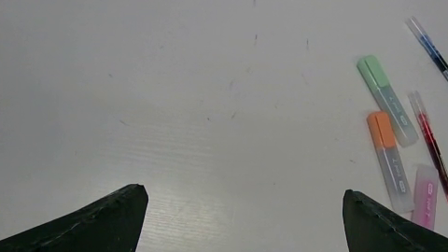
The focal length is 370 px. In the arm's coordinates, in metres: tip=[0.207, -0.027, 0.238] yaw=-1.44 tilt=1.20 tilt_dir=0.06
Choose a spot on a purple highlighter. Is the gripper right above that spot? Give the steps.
Purple highlighter: pixel (427, 176)
Spot straight below the gripper: (210, 240)
Error right in the image ≈ 0.244 m
Error up in the image ≈ 0.077 m
Image right, in the arm's axes = (cos(yaw), sin(yaw)) = (cos(-1.44), sin(-1.44)) = (0.130, -0.991)
Image up, in the arm's axes = (-sin(yaw), cos(yaw)) = (0.991, 0.130)
Move = error right × image right + error up × image up = 0.244 × (0.130, -0.991) + 0.077 × (0.991, 0.130) = (0.108, -0.232) m
Target = tip + move = (0.207, -0.027) + (0.108, -0.232) = (0.315, -0.259) m
Distance to move = √(0.108² + (-0.232)²) = 0.256 m
Lined up (within 0.02 m)? 0.256 ≥ 0.02, so no
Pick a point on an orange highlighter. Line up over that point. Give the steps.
Orange highlighter: pixel (380, 125)
Spot straight below the gripper: (210, 240)
Error right in the image ≈ 0.185 m
Error up in the image ≈ 0.131 m
Image right, in the arm's axes = (cos(yaw), sin(yaw)) = (cos(-1.44), sin(-1.44)) = (0.130, -0.991)
Image up, in the arm's axes = (-sin(yaw), cos(yaw)) = (0.991, 0.130)
Move = error right × image right + error up × image up = 0.185 × (0.130, -0.991) + 0.131 × (0.991, 0.130) = (0.154, -0.166) m
Target = tip + move = (0.207, -0.027) + (0.154, -0.166) = (0.361, -0.193) m
Distance to move = √(0.154² + (-0.166)²) = 0.226 m
Lined up already (within 0.02 m)? 0.226 ≥ 0.02, so no
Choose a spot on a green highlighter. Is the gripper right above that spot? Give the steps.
Green highlighter: pixel (370, 67)
Spot straight below the gripper: (210, 240)
Error right in the image ≈ 0.177 m
Error up in the image ≈ 0.204 m
Image right, in the arm's axes = (cos(yaw), sin(yaw)) = (cos(-1.44), sin(-1.44)) = (0.130, -0.991)
Image up, in the arm's axes = (-sin(yaw), cos(yaw)) = (0.991, 0.130)
Move = error right × image right + error up × image up = 0.177 × (0.130, -0.991) + 0.204 × (0.991, 0.130) = (0.225, -0.149) m
Target = tip + move = (0.207, -0.027) + (0.225, -0.149) = (0.432, -0.176) m
Distance to move = √(0.225² + (-0.149)²) = 0.270 m
Lined up (within 0.02 m)? 0.270 ≥ 0.02, so no
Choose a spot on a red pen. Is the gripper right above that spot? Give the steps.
Red pen: pixel (421, 114)
Spot straight below the gripper: (210, 240)
Error right in the image ≈ 0.245 m
Error up in the image ≈ 0.154 m
Image right, in the arm's axes = (cos(yaw), sin(yaw)) = (cos(-1.44), sin(-1.44)) = (0.130, -0.991)
Image up, in the arm's axes = (-sin(yaw), cos(yaw)) = (0.991, 0.130)
Move = error right × image right + error up × image up = 0.245 × (0.130, -0.991) + 0.154 × (0.991, 0.130) = (0.184, -0.223) m
Target = tip + move = (0.207, -0.027) + (0.184, -0.223) = (0.391, -0.250) m
Distance to move = √(0.184² + (-0.223)²) = 0.289 m
Lined up (within 0.02 m)? 0.289 ≥ 0.02, so no
